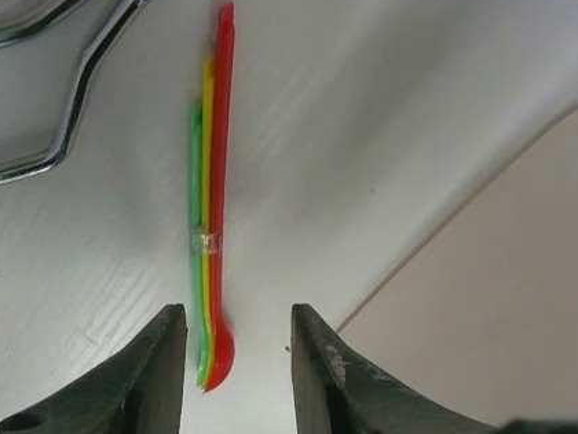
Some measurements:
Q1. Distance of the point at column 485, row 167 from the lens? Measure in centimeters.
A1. ~19.4 cm.

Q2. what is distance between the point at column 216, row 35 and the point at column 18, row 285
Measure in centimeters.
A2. ~8.6 cm.

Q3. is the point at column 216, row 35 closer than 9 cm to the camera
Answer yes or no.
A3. No.

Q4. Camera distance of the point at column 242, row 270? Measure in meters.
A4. ~0.177 m.

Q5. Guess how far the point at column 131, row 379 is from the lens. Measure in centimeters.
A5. ~8.9 cm.

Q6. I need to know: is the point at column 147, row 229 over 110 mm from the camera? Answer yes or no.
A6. Yes.

